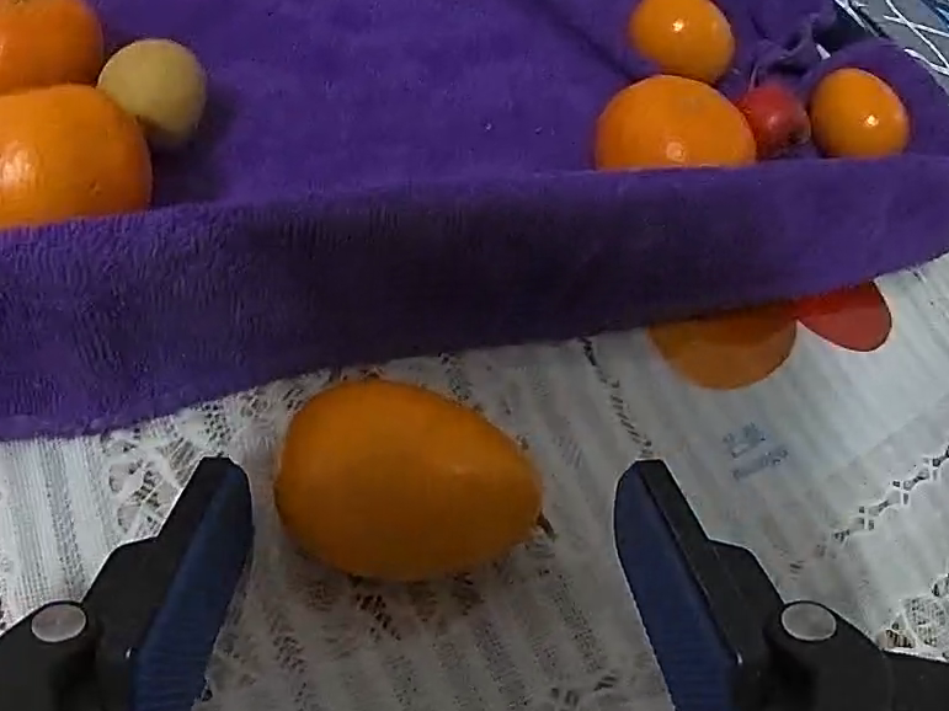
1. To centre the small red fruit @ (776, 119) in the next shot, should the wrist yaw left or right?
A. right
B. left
A.
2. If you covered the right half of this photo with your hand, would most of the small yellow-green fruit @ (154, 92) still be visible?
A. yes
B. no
A.
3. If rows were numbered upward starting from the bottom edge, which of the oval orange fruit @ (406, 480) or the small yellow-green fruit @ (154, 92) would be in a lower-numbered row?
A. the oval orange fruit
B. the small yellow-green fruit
A.
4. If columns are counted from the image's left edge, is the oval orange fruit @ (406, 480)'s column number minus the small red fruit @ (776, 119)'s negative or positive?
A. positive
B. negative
B.
